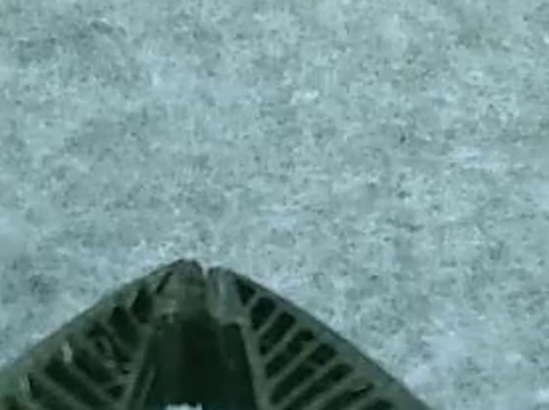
**Question:** Tell me the distance from the camera to pixel 534,214.
[a] 17.1 centimetres
[b] 32.9 centimetres
**Answer:** a

**Question:** Now find how far pixel 20,290 is from pixel 417,38.
[a] 20.3 centimetres
[b] 30.4 centimetres
[c] 13.6 centimetres
[d] 9.1 centimetres
**Answer:** d

**Question:** Quick one: pixel 66,387 nearer the lens than pixel 417,38?
[a] No
[b] Yes
**Answer:** b

**Question:** Camera-to-pixel 187,20 range?
[a] 34.6 centimetres
[b] 17.8 centimetres
**Answer:** b

**Question:** How far is pixel 10,292 from me, looking through this camera?
[a] 11.1 centimetres
[b] 16.1 centimetres
**Answer:** b

**Question:** Pixel 534,214 and pixel 10,292: distance?
[a] 19.7 centimetres
[b] 9.7 centimetres
**Answer:** b

**Question:** For the log: distance between pixel 66,387 and pixel 187,20?
[a] 89.2 centimetres
[b] 20.2 centimetres
[c] 42.4 centimetres
[d] 9.6 centimetres
**Answer:** d

